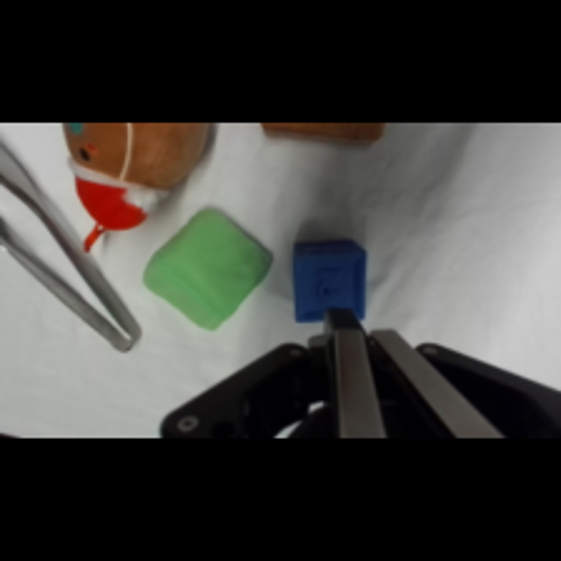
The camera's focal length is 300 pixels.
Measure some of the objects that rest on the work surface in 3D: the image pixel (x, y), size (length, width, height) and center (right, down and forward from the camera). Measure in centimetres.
- blue cube: [326, 276]; [5.8, 5.5, 5.3]; [4.0, -0.3, 26.1] cm
- green block: [211, 266]; [9.1, 7.8, 4.9]; [-6.3, -0.8, 26.5] cm

